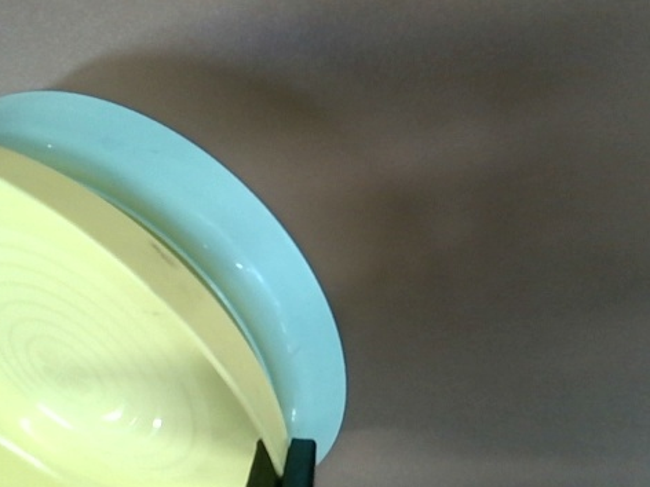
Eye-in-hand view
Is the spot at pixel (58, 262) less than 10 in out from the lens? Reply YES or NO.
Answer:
YES
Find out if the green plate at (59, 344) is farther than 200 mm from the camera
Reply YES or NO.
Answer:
NO
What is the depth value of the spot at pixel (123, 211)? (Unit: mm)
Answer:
I'd say 132 mm.
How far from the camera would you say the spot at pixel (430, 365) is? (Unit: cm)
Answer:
17.0 cm.
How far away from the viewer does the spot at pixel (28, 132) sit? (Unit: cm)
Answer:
About 14.7 cm from the camera.
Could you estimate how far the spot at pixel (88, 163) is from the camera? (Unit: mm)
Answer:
It's about 136 mm away.
